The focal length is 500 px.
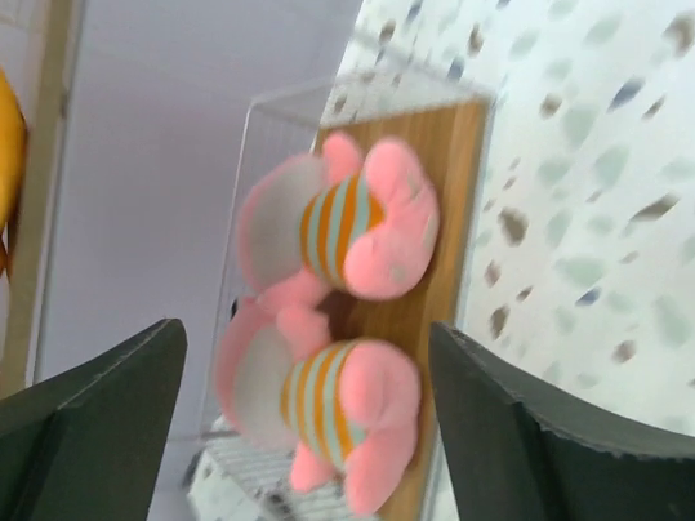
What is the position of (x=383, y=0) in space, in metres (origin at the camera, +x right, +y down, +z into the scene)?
(0.032, -0.227, 0.434)

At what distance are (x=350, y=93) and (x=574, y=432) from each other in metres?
0.425

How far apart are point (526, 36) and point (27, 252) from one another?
0.986ft

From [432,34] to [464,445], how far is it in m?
0.346

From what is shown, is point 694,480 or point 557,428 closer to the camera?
point 694,480

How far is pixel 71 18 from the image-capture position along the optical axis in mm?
180

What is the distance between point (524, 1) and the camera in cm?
32.0

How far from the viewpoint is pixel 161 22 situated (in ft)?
1.316

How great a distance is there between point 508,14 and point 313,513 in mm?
410

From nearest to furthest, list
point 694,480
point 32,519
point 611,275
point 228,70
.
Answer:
point 694,480
point 32,519
point 611,275
point 228,70

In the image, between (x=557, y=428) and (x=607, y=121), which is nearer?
(x=557, y=428)

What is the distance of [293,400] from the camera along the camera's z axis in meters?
0.328

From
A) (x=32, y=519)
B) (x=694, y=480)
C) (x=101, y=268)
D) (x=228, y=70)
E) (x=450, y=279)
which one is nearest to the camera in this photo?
(x=694, y=480)

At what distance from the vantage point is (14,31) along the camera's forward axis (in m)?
0.341

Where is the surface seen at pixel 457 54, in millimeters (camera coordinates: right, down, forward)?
(79, -148, 360)

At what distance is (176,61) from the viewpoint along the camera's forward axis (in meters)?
0.418

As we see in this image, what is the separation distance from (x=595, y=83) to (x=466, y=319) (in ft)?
0.514

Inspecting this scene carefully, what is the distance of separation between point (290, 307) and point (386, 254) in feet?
0.279

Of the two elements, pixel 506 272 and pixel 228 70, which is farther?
pixel 228 70

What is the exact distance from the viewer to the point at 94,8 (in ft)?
1.226

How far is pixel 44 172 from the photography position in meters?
0.179

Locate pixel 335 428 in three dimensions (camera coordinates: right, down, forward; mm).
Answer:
(-7, 100, 300)

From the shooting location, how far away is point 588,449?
63 millimetres
